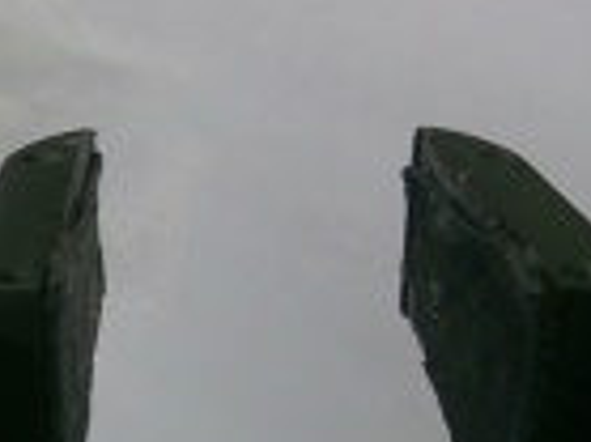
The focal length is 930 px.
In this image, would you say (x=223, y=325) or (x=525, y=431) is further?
(x=223, y=325)

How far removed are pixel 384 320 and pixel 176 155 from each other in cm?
6.9

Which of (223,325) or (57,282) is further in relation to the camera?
(223,325)

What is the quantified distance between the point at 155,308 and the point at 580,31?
12.9 cm

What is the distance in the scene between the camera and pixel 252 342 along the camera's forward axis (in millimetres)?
199

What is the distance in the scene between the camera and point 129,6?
0.267 meters

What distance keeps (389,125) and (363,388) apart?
7.1 cm

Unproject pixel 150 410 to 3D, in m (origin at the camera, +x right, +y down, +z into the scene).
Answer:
(-0.030, 0.039, 0.192)

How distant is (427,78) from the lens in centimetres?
23.9

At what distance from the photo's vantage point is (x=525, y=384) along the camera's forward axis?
0.077m

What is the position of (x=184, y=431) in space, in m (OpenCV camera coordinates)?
(-0.023, 0.042, 0.189)

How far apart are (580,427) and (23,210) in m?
0.051

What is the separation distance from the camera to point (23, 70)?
0.837 feet

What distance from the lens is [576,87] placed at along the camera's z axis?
0.233 metres

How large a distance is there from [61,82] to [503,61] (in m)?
0.118

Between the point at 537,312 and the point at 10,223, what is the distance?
1.77 inches

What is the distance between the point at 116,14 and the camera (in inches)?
10.44

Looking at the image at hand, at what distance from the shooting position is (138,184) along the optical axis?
0.746 ft

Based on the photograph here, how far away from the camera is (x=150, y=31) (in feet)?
0.852

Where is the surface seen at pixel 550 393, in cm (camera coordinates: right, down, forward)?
(2.0, 1.3, 7.7)
